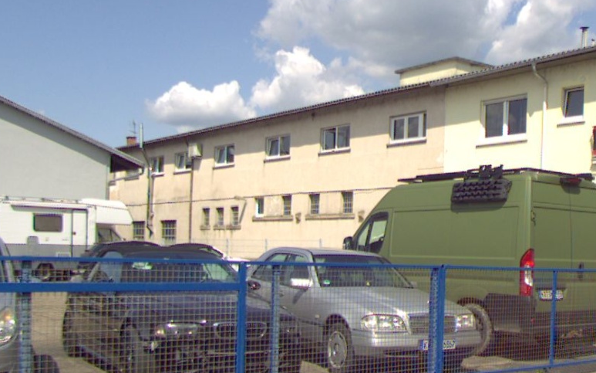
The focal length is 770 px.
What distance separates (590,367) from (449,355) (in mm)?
2875

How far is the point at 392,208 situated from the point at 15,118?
2545 centimetres

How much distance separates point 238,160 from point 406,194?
26000 millimetres

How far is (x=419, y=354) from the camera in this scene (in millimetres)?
7510

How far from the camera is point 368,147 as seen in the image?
1179 inches

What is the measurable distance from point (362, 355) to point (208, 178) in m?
32.1

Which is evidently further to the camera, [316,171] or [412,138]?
[316,171]

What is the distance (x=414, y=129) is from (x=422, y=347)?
24.1 metres

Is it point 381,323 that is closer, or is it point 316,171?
point 381,323

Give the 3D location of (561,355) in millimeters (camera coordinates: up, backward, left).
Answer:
(-2299, -10481, -3757)

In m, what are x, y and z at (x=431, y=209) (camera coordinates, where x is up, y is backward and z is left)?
(-0.34, -11.51, -2.03)

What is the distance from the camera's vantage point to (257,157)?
36242 millimetres

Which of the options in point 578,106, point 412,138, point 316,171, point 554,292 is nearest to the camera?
point 554,292

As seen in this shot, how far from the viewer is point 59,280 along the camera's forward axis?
525 centimetres

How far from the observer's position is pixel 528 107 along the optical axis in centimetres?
2382

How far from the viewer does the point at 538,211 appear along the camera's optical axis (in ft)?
33.0

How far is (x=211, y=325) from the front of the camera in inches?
274

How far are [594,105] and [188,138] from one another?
24.5 meters

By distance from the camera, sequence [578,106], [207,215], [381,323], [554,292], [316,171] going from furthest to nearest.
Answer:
[207,215], [316,171], [578,106], [554,292], [381,323]

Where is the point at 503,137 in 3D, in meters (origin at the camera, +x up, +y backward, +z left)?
(1.53, -24.70, -6.70)

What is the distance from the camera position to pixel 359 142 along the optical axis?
3035cm

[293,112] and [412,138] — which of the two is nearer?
[412,138]

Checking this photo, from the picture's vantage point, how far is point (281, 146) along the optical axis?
35.2m
